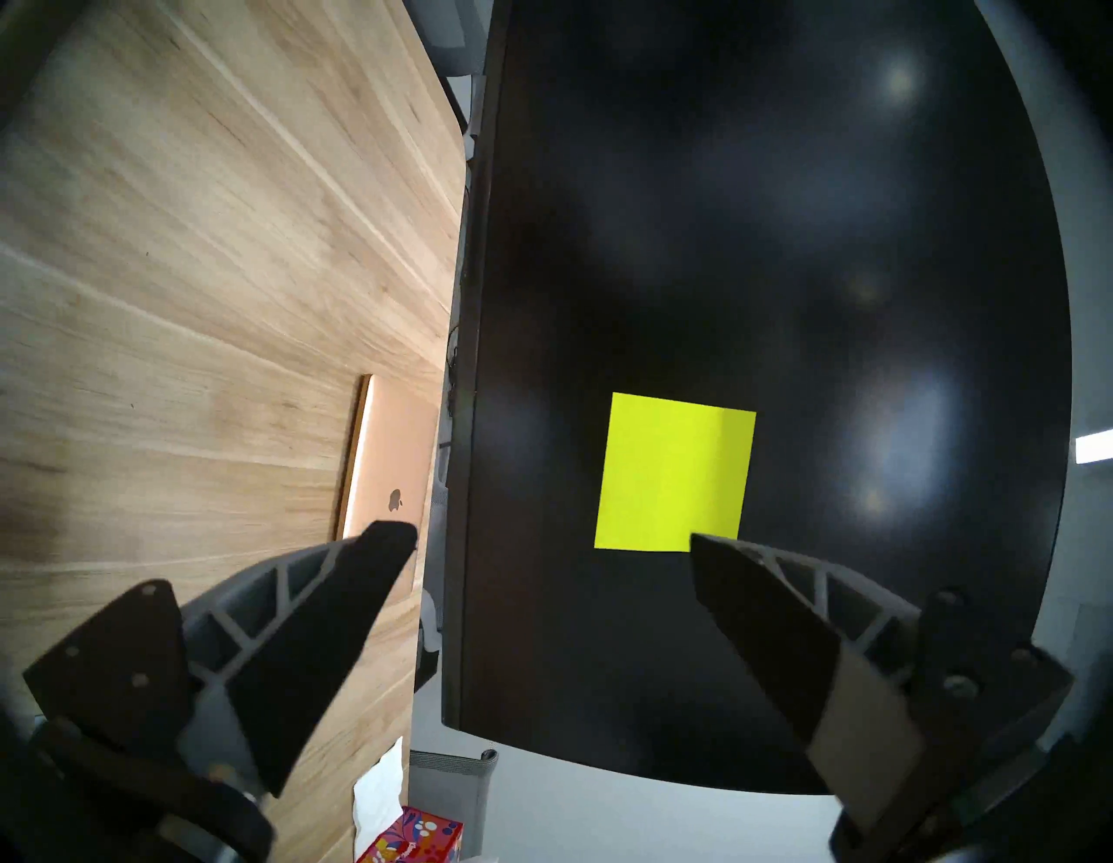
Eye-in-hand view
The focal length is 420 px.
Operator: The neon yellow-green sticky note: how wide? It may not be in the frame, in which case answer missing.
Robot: 7.4cm
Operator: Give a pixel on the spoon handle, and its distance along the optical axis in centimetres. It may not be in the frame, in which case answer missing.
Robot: missing
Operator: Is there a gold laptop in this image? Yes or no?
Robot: yes
